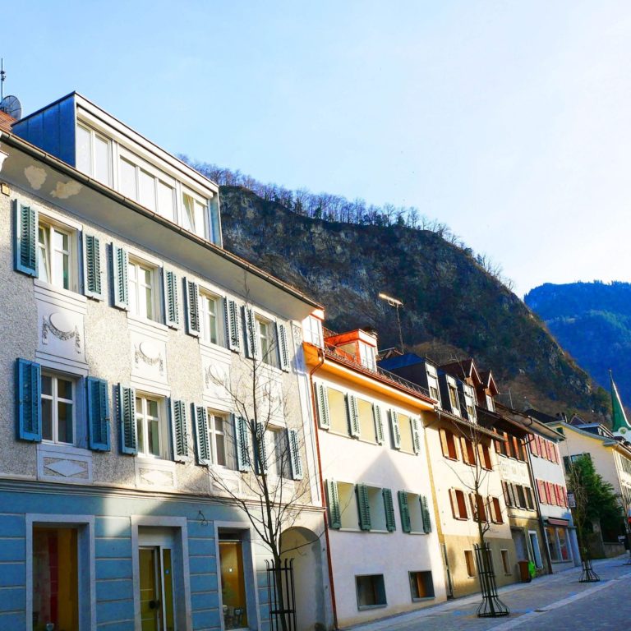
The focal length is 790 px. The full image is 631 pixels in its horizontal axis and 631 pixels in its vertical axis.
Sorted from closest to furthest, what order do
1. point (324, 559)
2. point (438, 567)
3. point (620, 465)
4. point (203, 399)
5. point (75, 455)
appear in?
point (75, 455) < point (203, 399) < point (324, 559) < point (438, 567) < point (620, 465)

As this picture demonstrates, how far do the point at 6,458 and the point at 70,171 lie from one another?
5409mm

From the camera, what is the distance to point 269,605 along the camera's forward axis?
17953 mm

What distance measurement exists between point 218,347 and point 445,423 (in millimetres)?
16230

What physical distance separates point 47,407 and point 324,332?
1475 cm

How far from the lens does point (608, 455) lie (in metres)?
67.8

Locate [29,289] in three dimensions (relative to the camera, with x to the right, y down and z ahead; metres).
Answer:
(-5.03, -0.46, 14.00)

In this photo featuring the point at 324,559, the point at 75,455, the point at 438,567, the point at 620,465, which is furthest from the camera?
the point at 620,465

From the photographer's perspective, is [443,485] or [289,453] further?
[443,485]

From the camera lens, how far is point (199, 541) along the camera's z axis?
645 inches

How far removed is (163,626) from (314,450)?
7783 mm

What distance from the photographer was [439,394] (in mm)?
34375

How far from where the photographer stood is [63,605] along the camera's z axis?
43.3 feet

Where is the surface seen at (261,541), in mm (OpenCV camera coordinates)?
(-1254, 5256, 18516)

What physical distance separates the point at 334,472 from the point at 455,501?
10.3 meters

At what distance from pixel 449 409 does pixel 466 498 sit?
12.4ft

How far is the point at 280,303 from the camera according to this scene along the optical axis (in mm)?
22031

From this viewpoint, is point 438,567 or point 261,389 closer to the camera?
point 261,389

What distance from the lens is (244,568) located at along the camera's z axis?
18031 millimetres

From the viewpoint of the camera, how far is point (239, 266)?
774 inches

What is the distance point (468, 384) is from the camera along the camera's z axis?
3825cm

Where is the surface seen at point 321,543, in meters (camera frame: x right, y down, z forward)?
(0.16, 6.07, 21.14)

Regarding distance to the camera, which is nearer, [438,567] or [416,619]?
[416,619]
